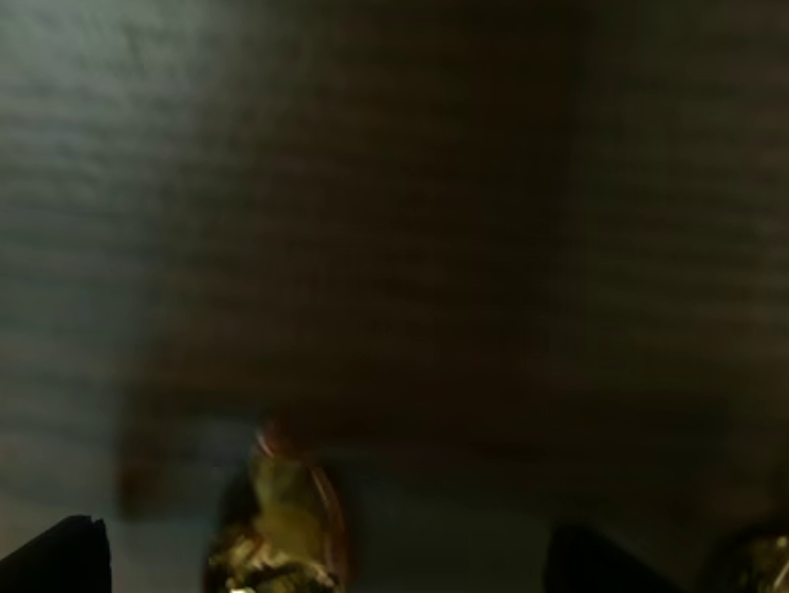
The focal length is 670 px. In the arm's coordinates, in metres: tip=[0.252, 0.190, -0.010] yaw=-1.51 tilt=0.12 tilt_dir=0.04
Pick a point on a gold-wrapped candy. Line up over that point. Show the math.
Gold-wrapped candy: at (278, 555)
Going straight down, the gripper lands at: (337, 523)
Gap right in the picture ≈ -0.008 m
Gap up in the picture ≈ 0.000 m
Picture right, in the arm's axes = (cos(yaw), sin(yaw)) = (cos(-1.51), sin(-1.51)) = (0.061, -0.998)
Picture up, in the arm's axes = (-sin(yaw), cos(yaw)) = (0.998, 0.061)
Move = gap right × picture right + gap up × picture up = -0.008 × (0.061, -0.998) + 0.000 × (0.998, 0.061) = (0.000, 0.008) m
Goal = tip + move = (0.252, 0.190) + (0.000, 0.008) = (0.252, 0.198) m
Distance to move = √(0.000² + 0.008²) = 0.008 m
Lined up to begin with (within 0.02 m)? 0.008 < 0.02, so yes
